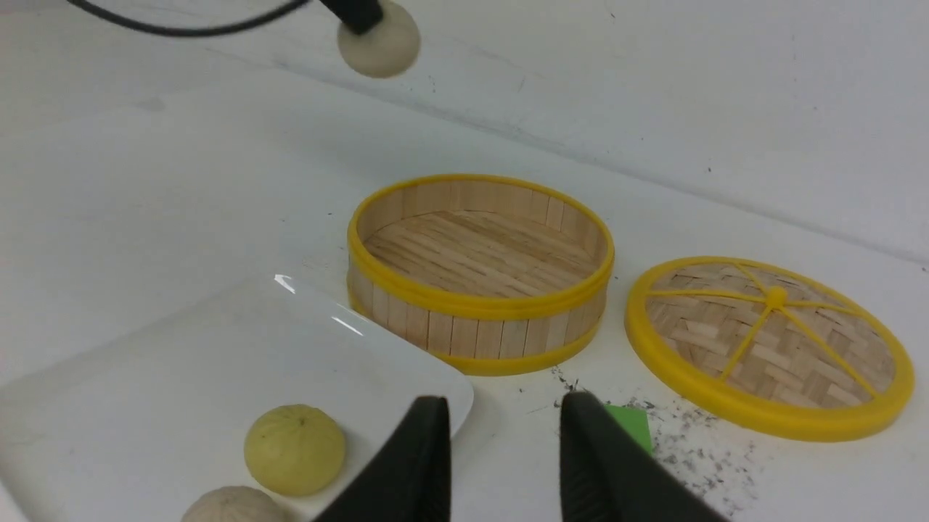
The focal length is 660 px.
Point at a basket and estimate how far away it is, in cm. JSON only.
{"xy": [482, 251], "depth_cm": 58.9}
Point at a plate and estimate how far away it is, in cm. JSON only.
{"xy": [127, 421], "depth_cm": 41.8}
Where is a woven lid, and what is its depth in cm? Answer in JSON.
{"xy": [785, 346], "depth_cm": 49.8}
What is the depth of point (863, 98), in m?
0.672
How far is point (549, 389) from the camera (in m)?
0.484
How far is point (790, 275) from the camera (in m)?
0.605
